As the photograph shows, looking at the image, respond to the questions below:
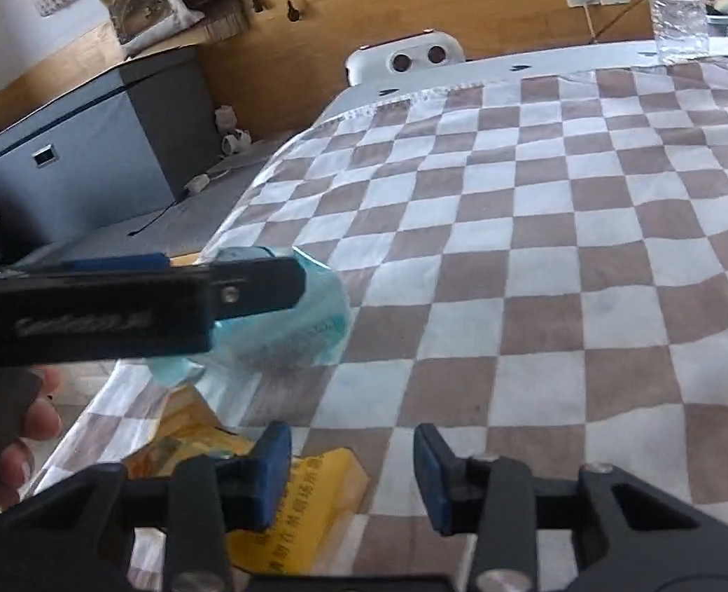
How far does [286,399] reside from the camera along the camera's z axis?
0.234 m

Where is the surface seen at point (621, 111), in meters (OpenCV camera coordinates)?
(0.222, -0.159, 0.391)

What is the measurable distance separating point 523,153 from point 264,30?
44.97 inches

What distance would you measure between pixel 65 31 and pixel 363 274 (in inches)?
65.23

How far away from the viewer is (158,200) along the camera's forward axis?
1218mm

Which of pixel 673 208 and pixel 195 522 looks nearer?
pixel 195 522

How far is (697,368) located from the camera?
175mm

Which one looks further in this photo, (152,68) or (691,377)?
(152,68)

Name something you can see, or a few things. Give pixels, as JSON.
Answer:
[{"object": "flat yellow wrapper", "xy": [302, 514]}]

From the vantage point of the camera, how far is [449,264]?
0.282m

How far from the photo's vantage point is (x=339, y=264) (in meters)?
0.318

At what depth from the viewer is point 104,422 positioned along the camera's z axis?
256mm

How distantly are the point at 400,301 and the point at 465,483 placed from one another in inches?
6.91

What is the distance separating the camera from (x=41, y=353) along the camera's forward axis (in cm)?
10.7

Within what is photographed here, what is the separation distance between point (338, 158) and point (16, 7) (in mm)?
1680

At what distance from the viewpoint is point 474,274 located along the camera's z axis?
270 millimetres

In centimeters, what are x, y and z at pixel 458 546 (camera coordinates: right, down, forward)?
(3.1, 8.0, 15.3)

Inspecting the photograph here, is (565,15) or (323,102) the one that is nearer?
(565,15)
